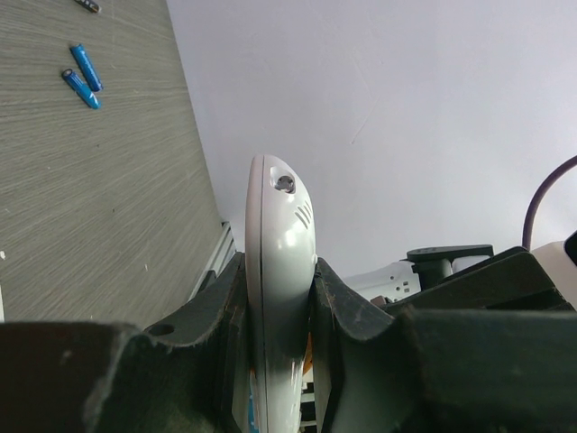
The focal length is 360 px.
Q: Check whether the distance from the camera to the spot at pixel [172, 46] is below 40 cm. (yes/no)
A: no
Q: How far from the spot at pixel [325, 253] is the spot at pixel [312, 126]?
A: roughly 29.4 cm
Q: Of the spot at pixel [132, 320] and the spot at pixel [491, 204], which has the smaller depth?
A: the spot at pixel [132, 320]
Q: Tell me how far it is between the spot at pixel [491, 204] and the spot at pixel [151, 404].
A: roughly 89.3 cm
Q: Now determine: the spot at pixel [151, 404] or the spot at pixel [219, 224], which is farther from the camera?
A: the spot at pixel [219, 224]
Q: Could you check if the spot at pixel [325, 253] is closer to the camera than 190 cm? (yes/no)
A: yes
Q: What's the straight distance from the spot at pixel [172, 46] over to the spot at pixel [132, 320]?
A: roughly 49.8 cm
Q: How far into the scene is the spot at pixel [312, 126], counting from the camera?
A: roughly 73.4 cm
